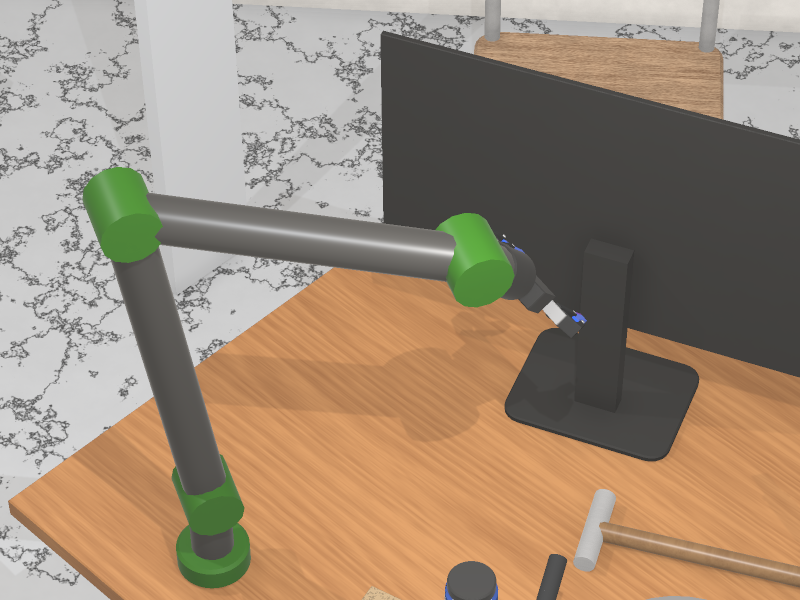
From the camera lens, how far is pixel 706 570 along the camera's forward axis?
118.39 inches

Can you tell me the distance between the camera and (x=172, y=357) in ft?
8.882

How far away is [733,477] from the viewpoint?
310.7cm

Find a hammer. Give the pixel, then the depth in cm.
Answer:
[669, 547], 300.3 cm

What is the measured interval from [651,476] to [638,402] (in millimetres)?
115

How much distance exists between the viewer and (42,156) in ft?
16.077

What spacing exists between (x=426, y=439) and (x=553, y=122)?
483mm

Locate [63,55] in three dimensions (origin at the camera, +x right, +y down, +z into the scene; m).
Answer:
(-0.691, -0.502, 5.110)

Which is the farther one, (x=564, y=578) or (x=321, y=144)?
(x=321, y=144)

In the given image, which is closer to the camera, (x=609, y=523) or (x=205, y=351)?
(x=609, y=523)

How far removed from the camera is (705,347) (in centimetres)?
306.0

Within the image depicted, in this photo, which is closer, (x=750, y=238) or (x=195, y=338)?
(x=750, y=238)

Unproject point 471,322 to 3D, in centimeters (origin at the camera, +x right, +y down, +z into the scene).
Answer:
(9.5, 3.0, 329.4)

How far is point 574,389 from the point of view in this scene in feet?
10.490

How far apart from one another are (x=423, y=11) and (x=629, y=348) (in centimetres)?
207.1

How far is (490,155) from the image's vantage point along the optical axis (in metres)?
2.977

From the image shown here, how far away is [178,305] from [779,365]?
181.2 cm

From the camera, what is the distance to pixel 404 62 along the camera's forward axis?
9.601 feet
